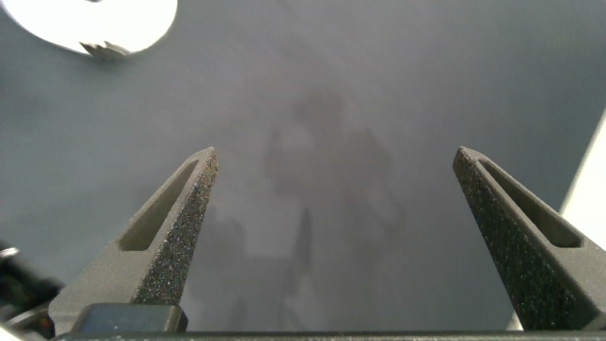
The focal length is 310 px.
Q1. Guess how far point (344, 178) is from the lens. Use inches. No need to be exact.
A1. Depth: 14 inches.

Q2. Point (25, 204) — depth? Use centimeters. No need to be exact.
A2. Approximately 28 centimeters.

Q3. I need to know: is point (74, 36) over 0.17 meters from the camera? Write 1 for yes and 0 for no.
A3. 1

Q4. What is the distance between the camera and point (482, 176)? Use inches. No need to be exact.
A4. 4 inches or so.

